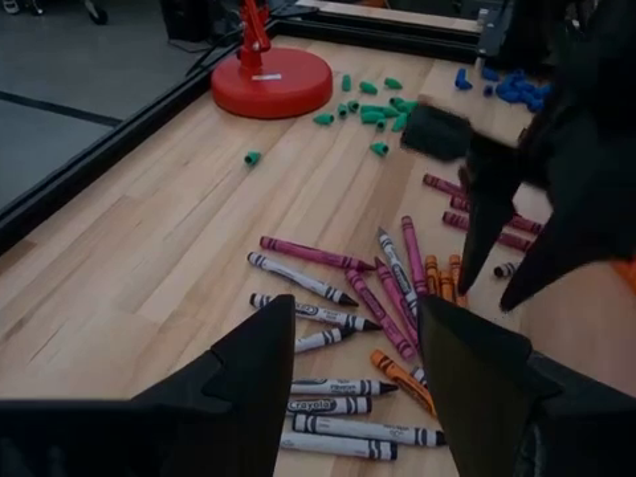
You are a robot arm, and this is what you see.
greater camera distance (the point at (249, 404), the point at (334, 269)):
point at (334, 269)
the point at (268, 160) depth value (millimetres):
429
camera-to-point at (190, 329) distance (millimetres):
289
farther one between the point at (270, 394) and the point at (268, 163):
point at (268, 163)
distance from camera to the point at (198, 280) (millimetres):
319
